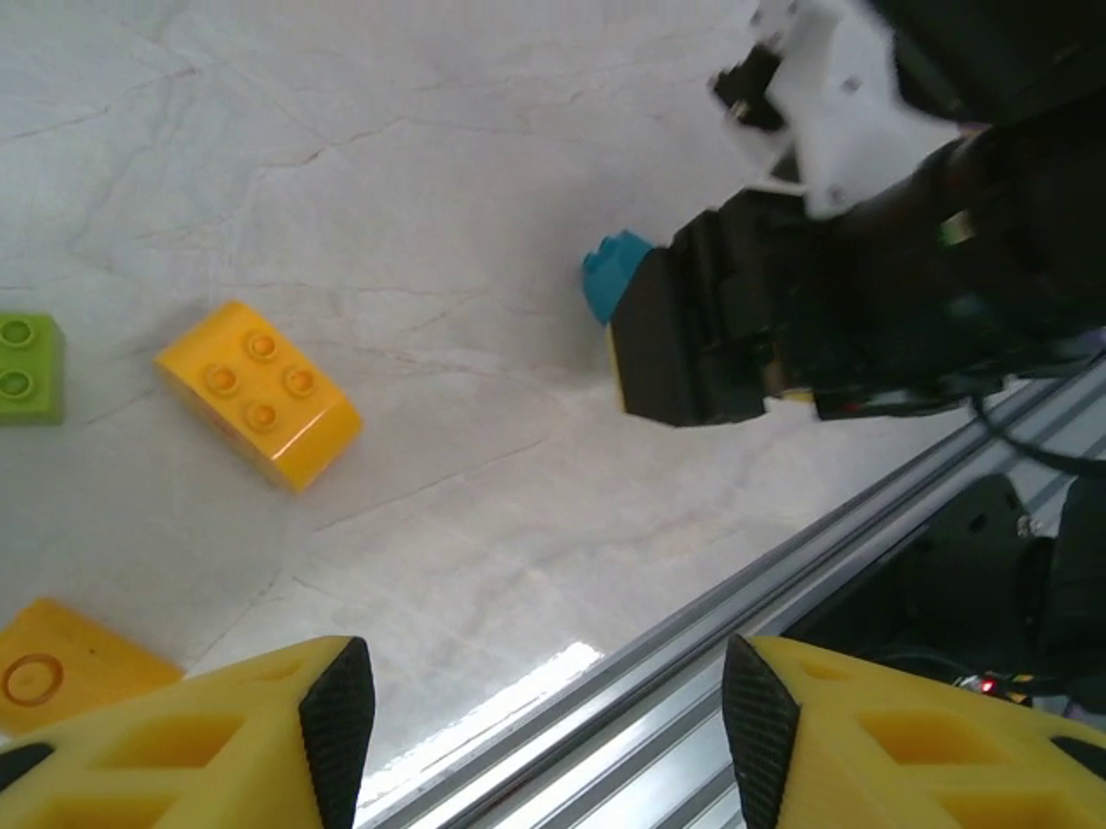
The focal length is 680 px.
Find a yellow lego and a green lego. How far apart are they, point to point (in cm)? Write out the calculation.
Yellow lego: at (260, 389), depth ~ 21.0 cm
Green lego: at (30, 367), depth ~ 20.4 cm
Gap in the image plane ~ 6.8 cm
Depth gap = 21.0 - 20.4 = 0.6 cm
Total distance = sqrt(gap in the image plane**2 + depth gap**2) = sqrt(6.8**2 + 0.6**2) = 6.8 cm
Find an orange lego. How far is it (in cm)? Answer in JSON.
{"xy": [52, 658], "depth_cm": 18.2}
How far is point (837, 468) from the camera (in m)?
0.354
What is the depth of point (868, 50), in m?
0.191
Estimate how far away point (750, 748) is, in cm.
8.2
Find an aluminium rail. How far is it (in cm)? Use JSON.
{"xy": [778, 588], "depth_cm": 32.0}
